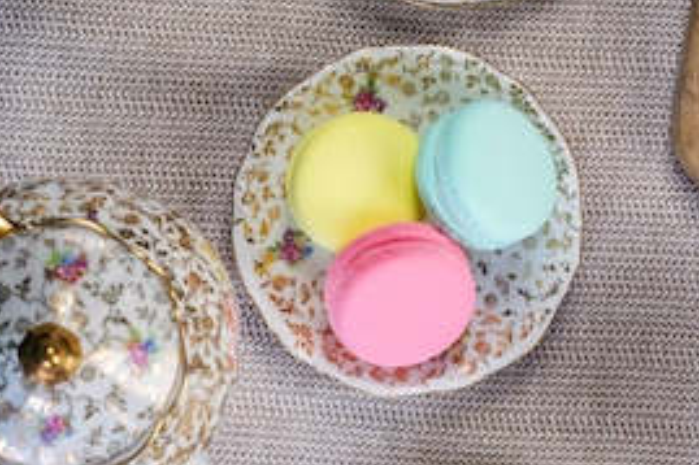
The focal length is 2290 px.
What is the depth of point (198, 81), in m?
0.78
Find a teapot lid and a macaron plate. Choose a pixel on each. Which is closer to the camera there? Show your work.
Teapot lid: pixel (55, 349), depth ~ 63.8 cm
Macaron plate: pixel (305, 263), depth ~ 76.6 cm
Depths: 63.8 < 76.6
Closer to the camera: teapot lid
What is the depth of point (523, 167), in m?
0.73
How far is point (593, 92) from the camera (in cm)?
78.0
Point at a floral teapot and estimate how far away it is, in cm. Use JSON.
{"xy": [74, 349], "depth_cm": 64.3}
